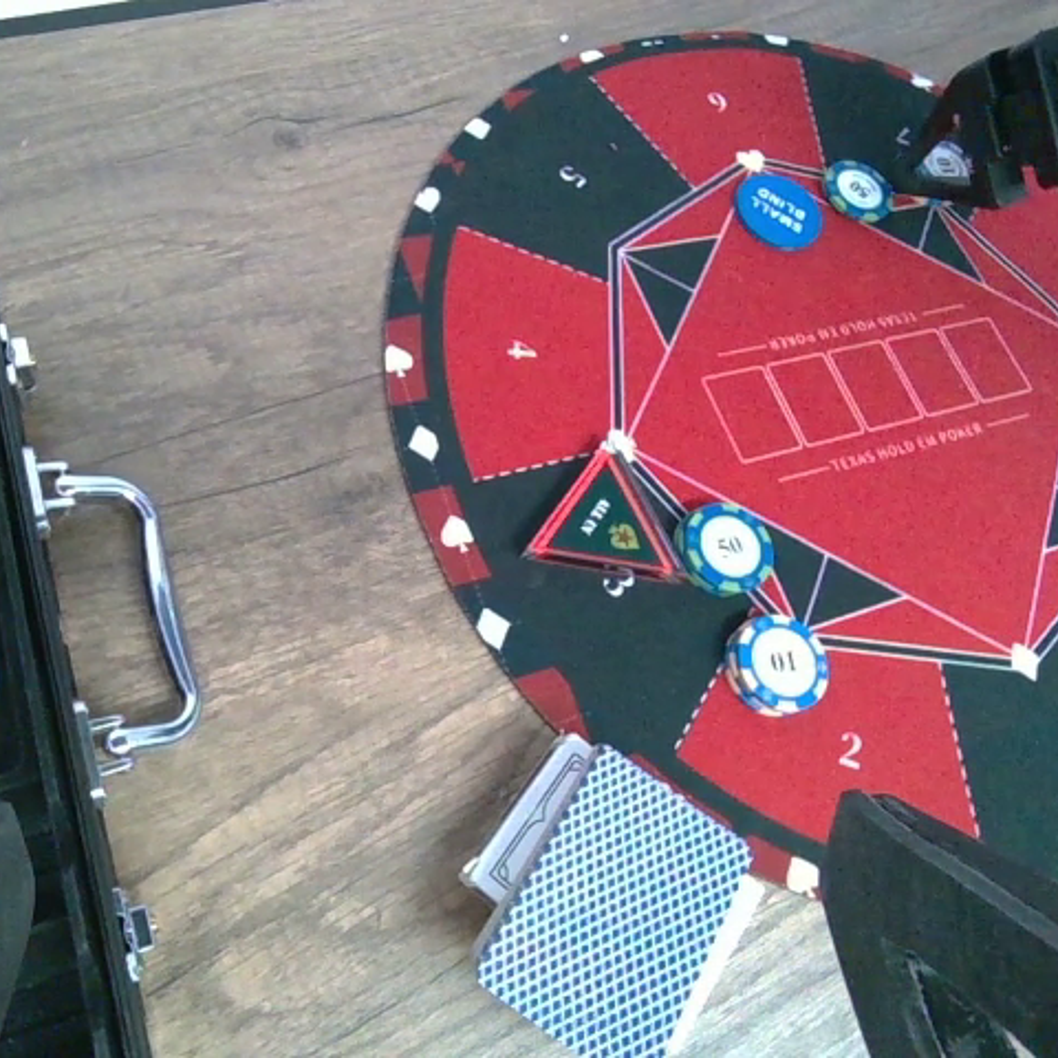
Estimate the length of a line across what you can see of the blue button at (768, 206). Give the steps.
Actual size ≈ 4.8 cm
Edge pixels: (740, 192), (820, 232)
Size in pixels = √((820 − 740)² + (232 − 192)²) = 89 px
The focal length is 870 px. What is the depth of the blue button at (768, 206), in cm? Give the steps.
Depth = focal length × actual size ÷ size in pixels = 870 × 4.8 ÷ 89 = 46.9 cm
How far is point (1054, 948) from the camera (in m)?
0.061
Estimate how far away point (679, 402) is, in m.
0.401
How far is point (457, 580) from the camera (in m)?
0.348
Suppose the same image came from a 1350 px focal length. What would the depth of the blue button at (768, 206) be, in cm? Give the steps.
Depth = focal length × actual size ÷ size in pixels = 1350 × 4.8 ÷ 89 = 72.8 cm
